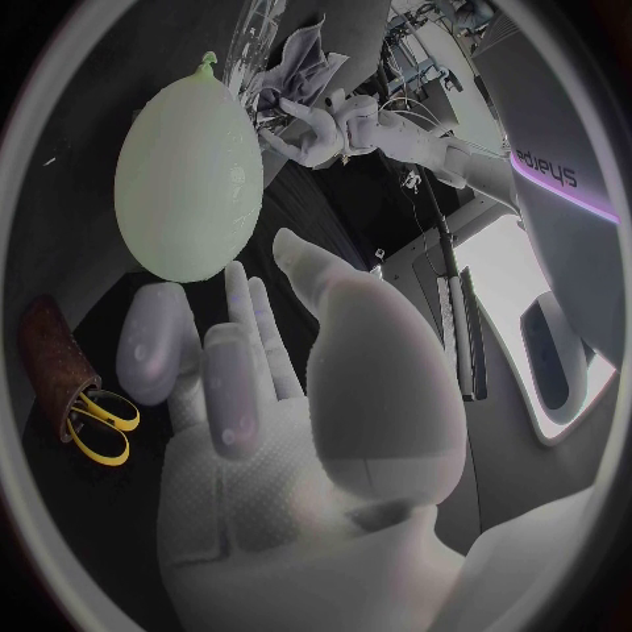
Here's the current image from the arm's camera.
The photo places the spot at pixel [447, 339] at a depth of 49 cm.
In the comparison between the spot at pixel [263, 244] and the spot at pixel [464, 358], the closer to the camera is the spot at pixel [464, 358].
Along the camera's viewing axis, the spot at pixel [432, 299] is 173 cm out.
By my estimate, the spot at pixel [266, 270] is 104 cm from the camera.
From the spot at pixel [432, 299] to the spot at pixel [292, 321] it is 163 cm.
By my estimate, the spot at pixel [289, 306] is 111 cm from the camera.
